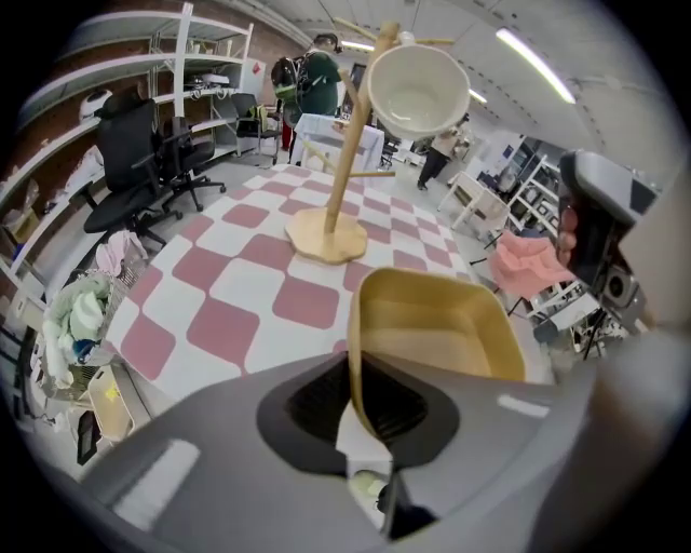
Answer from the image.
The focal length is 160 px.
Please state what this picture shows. The picture shows a fisheye view of a gripper holding a yellowish container by its edge near a table with a checkered covering and a wooden stand bearing a white mug.
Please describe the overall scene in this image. A gray and black gripper grasps a yellowish container beside a table with a pink and white checkered covering, on which stands a wooden mug rack with a white mug. The surrounding room contains white shelving, black office chairs and baskets of fabric items. People are visible in the background beneath ceiling lights.
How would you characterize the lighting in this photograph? Bright indoor lighting.
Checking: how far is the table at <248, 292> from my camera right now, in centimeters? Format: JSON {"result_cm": 19.8}
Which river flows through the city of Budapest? The Danube flows through Budapest.
